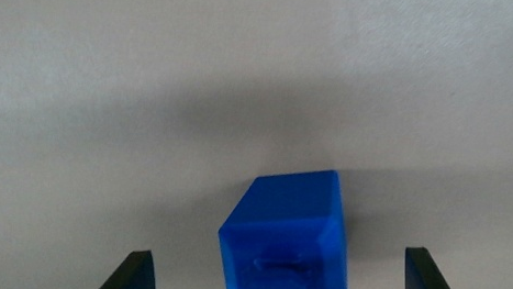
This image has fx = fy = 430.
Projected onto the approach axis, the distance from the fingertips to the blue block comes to 0.6 cm.
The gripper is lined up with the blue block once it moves 0.1 cm to the left and 0.1 cm up.
